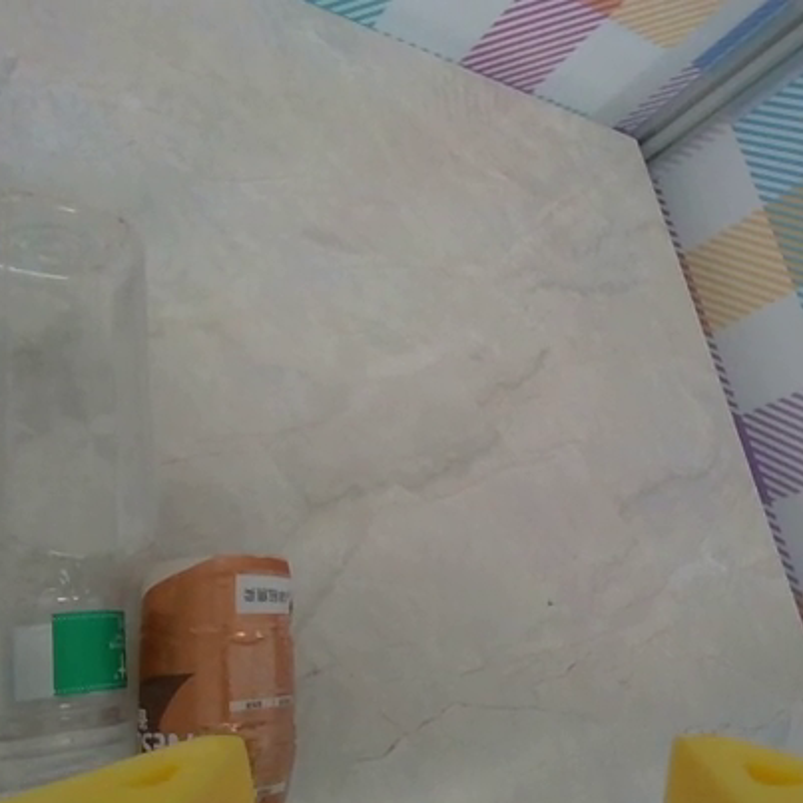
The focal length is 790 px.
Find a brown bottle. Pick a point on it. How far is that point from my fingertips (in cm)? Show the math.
Where the fingertips would meet: at (459, 776), depth ≈ 9.3 cm
Brown bottle: at (216, 678), depth ≈ 27.1 cm
Ahead = object depth − fingertip depth = 27.1 − 9.3 = 17.8 cm
Right of the fingertips ≈ -8.3 cm
Down from the fingertips ≈ 3.3 cm
Total distance = √(ahead² + right² + down²) = √(17.8² + (-8.3)² + 3.3²) = 19.9 cm
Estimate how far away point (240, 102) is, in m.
0.445
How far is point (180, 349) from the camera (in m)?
0.370
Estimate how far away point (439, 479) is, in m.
0.451
